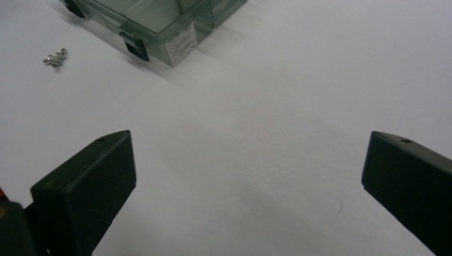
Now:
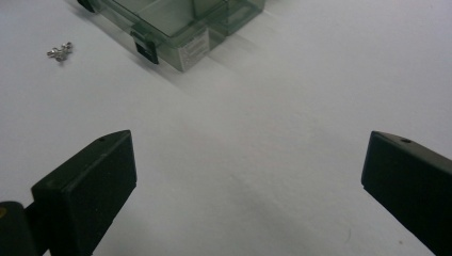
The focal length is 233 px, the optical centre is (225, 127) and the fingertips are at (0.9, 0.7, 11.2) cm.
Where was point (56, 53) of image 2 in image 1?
[52, 60]
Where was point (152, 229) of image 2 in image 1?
[156, 225]
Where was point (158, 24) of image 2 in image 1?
[144, 22]
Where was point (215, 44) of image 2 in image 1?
[203, 37]
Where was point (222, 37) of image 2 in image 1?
[208, 30]
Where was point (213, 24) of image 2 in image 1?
[198, 16]
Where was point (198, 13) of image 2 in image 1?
[184, 8]
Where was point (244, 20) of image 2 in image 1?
[228, 11]
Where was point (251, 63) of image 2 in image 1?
[239, 52]
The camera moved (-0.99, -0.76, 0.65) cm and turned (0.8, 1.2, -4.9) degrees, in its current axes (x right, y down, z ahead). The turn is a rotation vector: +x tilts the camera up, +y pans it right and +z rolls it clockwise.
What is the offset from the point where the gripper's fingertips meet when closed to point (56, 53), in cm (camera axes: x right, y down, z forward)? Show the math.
In image 1: (52, 60)
Lens distortion: small
Without the rotation = (52, 60) rotated by (-0.8, -1.2, 4.9) degrees = (51, 48)
Shift in x = 51 - 56 = -5 px, too small to triangulate
Depth ~ 23.0 cm
Right of the camera ~ -16.9 cm
Down from the camera ~ -7.4 cm
From the fingertips = (right, down, depth) - fingertips = (-16.9, -7.4, 23.0) - (0.9, 0.7, 11.2) = (-17.8, -8.1, 11.8) cm
Between the fingers? no
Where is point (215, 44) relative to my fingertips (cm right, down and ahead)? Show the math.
In image 1: (203, 37)
Lens distortion: small
Without the rotation = (203, 37) rotated by (-0.8, -1.2, 4.9) degrees = (206, 39)
Shift in x = 206 - 215 = -9 px, too small to triangulate
Depth ~ 22.6 cm
Right of the camera = (x - centre x) * depth / focal length = (215 - 225) * 22.6 / 233 = -1.0 cm
Down from the camera = (y - centre y) * depth / focal length = (44 - 127) * 22.6 / 233 = -8.1 cm
From the fingertips = (right, down, depth) - fingertips = (-1.0, -8.1, 22.6) - (0.9, 0.7, 11.2) = (-1.9, -8.8, 11.4) cm
Between the fingers? no
